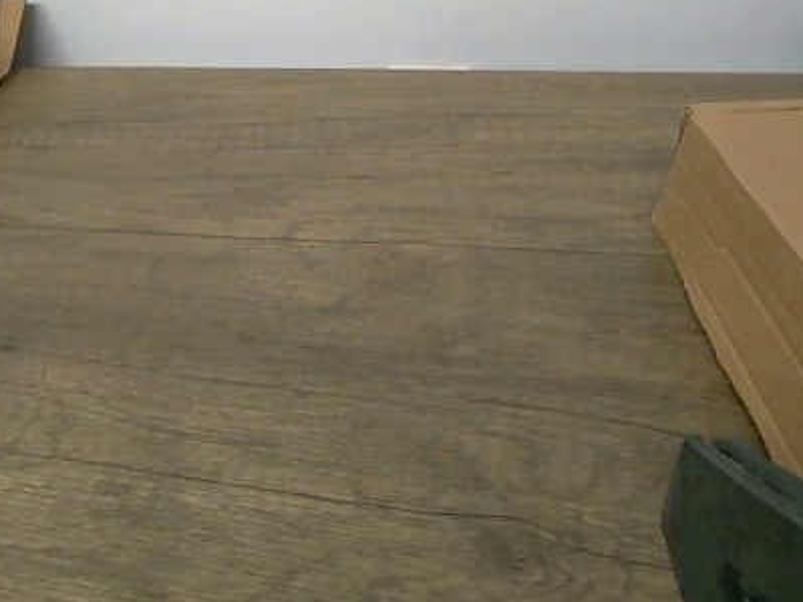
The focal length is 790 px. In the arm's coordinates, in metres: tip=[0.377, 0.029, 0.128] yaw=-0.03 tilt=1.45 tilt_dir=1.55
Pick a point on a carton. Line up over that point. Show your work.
Carton: pixel (795, 214)
Where the gripper would land: below the picture
Error right in the picture ≈ 0.145 m
Error up in the picture ≈ 0.138 m
Picture right, in the arm's axes = (cos(yaw), sin(yaw)) = (cos(-0.03), sin(-0.03)) = (1.000, -0.030)
Picture up, in the arm's axes = (-sin(yaw), cos(yaw)) = (0.030, 1.000)
Move = error right · picture right + error up · picture up = 0.145 · (1.000, -0.030) + 0.138 · (0.030, 1.000) = (0.149, 0.134) m
Goal = tip + move = (0.377, 0.029) + (0.149, 0.134) = (0.526, 0.163) m
Distance to move = √(0.149² + 0.134²) = 0.200 m
Lined up to begin with (within 0.02 m)? 0.200 ≥ 0.02, so no
